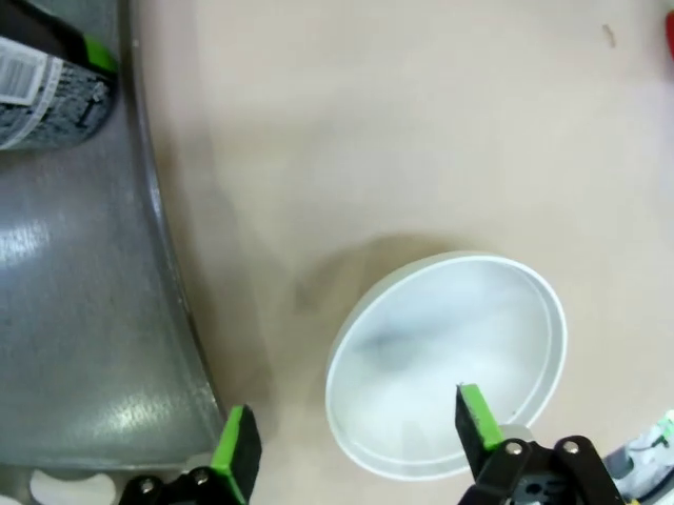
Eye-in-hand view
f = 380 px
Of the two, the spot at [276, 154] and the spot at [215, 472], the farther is the spot at [276, 154].
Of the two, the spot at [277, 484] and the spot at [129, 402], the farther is the spot at [277, 484].
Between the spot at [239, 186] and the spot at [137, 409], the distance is 130mm.
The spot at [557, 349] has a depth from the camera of 161mm.
